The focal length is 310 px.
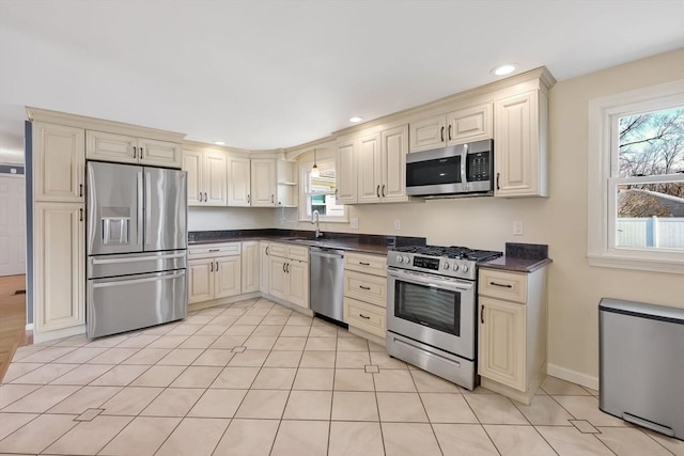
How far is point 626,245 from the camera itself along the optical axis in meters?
2.26

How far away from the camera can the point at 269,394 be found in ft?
7.28

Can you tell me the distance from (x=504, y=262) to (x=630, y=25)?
5.14 ft

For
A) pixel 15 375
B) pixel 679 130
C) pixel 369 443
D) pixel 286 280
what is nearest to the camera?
pixel 369 443

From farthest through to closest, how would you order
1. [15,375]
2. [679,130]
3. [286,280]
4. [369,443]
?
[286,280], [15,375], [679,130], [369,443]

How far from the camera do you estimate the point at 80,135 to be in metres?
3.24

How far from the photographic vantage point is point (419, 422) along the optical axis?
1.92m

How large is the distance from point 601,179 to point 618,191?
0.15 m

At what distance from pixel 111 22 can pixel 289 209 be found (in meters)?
3.68

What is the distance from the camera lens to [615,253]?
2260mm

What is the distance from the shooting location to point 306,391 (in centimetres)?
226

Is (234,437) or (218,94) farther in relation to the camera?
(218,94)

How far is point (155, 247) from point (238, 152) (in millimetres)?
1974

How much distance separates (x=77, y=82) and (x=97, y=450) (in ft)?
8.49

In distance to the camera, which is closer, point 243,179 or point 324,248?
point 324,248

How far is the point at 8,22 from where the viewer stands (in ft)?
5.70

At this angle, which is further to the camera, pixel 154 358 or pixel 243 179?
pixel 243 179

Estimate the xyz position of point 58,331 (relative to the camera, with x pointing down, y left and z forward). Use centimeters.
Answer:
(106, 290, 321)

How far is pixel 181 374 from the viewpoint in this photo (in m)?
2.50

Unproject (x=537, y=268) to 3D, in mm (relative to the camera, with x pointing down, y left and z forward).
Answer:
(285, -1370, 2205)

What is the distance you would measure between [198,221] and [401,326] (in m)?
3.49

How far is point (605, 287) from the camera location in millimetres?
2285

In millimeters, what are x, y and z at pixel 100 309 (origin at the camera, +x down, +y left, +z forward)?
(829, 2461, 3205)
